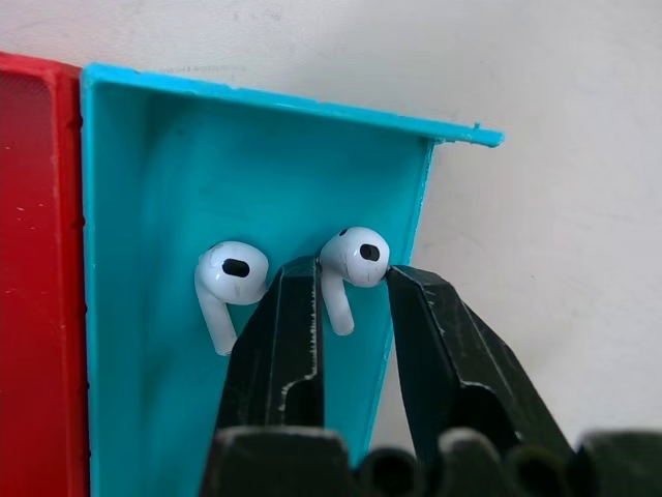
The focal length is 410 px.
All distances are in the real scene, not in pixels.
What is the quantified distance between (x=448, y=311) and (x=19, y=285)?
0.342 feet

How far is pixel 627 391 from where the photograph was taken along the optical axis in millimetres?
164

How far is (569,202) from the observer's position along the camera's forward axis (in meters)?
0.13

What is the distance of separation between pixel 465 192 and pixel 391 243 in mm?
27

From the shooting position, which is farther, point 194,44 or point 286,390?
point 194,44

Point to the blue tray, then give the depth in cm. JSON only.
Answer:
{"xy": [155, 206], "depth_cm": 9.8}

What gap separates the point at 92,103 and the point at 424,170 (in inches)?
3.21

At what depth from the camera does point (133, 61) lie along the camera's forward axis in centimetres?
9.9

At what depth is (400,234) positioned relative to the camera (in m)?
0.12

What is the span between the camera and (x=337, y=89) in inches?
4.27

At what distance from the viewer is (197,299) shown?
10.8 cm

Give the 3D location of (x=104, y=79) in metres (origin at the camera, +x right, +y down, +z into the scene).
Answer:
(-0.037, -0.029, 0.069)

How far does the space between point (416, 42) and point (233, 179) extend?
2.41 inches

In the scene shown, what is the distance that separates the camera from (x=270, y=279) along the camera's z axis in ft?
0.36

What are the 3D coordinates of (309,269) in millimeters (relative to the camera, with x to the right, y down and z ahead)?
(-3, 4, 84)

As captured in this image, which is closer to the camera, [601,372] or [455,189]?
[455,189]

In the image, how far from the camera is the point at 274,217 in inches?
4.16

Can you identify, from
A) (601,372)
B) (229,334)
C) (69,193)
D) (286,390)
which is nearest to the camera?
(286,390)
